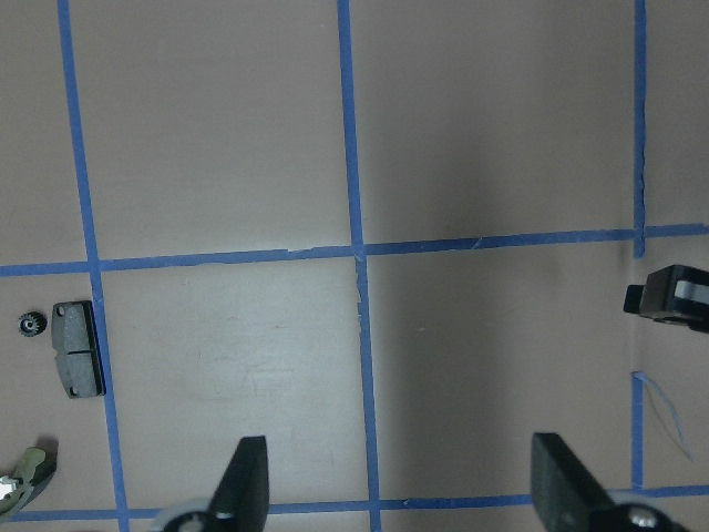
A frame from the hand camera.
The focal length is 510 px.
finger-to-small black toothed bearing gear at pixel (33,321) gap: 42.9cm
